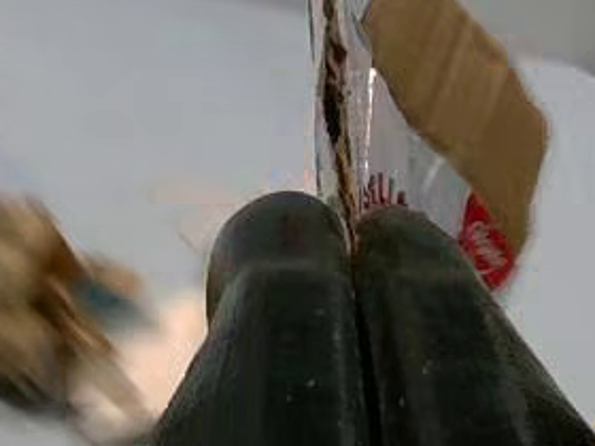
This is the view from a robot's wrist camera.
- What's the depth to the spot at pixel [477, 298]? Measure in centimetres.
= 7.4
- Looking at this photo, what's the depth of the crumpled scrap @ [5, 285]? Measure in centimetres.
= 25.5
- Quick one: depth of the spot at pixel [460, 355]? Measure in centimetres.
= 6.7
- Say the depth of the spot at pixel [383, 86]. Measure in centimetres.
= 16.0
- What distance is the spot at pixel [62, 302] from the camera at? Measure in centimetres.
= 27.7
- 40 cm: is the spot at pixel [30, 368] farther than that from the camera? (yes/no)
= no
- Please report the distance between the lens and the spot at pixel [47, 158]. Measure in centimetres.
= 41.2
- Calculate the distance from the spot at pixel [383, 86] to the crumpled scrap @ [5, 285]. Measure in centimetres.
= 14.6
